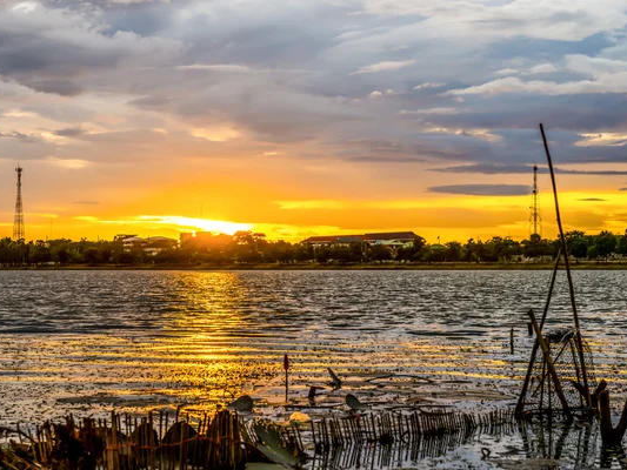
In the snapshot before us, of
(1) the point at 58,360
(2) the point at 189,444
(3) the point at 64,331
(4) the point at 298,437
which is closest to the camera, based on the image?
(2) the point at 189,444

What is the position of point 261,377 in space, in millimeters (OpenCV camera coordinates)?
(-2037, 5625, 32158)

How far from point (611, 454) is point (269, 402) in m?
10.5

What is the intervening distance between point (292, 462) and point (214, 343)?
31306mm

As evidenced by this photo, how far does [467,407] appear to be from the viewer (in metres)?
25.8

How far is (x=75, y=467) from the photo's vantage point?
14.6 m

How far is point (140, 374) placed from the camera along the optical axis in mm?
32826

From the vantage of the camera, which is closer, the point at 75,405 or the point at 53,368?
the point at 75,405

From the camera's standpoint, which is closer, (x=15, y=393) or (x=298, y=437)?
(x=298, y=437)

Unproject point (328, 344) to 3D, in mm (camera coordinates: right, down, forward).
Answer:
(863, 6225, 46301)

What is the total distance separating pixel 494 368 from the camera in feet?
116

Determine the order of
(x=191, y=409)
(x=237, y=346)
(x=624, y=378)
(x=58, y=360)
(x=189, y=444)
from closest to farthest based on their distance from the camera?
(x=189, y=444) → (x=191, y=409) → (x=624, y=378) → (x=58, y=360) → (x=237, y=346)

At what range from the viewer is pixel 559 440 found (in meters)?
21.4

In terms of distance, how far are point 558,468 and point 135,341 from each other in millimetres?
33673

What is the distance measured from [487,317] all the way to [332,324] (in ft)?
54.2

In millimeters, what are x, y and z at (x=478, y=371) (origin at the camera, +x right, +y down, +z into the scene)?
(6810, 5672, 33961)

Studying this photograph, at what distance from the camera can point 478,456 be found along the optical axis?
1947 cm

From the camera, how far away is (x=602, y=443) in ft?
68.2

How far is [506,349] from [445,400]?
58.3 ft

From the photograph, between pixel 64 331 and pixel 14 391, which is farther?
pixel 64 331

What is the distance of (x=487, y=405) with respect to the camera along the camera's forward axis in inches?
1024

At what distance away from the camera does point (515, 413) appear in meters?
23.4

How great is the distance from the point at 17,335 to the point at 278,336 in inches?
671
